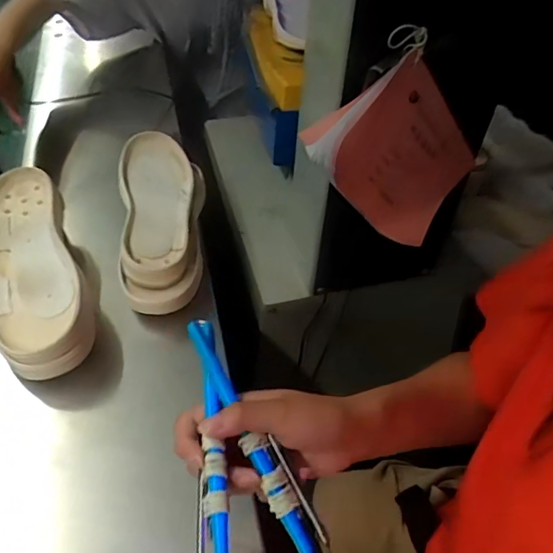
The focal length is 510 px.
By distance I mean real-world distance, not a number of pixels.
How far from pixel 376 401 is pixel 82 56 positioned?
941 millimetres

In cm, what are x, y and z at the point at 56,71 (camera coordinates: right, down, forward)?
(-44.7, -41.7, 104.2)

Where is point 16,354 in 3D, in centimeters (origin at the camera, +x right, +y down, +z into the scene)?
(-24.0, 7.2, 47.3)

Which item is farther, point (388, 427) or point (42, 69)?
point (42, 69)

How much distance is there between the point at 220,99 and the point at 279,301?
66.1cm

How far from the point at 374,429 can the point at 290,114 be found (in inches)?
16.20

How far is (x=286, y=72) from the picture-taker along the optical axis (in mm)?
671

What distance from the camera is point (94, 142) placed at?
0.810 m

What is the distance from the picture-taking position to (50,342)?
47.9 centimetres

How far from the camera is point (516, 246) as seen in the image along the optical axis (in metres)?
0.882

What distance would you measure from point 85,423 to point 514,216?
0.770 m

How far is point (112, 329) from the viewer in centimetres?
55.7

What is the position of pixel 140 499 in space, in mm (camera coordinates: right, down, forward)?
(-114, 186, 429)

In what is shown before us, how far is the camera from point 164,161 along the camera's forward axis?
0.653m

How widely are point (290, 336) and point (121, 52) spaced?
0.694m

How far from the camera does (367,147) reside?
47.5 centimetres

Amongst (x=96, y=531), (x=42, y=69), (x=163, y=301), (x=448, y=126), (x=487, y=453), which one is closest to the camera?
(x=487, y=453)

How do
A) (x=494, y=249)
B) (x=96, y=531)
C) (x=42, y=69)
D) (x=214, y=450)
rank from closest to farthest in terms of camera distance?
(x=214, y=450)
(x=96, y=531)
(x=494, y=249)
(x=42, y=69)

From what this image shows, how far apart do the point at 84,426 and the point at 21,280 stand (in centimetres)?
17.1

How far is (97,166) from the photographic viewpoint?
83.4cm

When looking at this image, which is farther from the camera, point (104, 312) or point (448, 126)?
point (104, 312)

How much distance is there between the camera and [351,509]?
1.734ft

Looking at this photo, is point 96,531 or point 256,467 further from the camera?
point 96,531
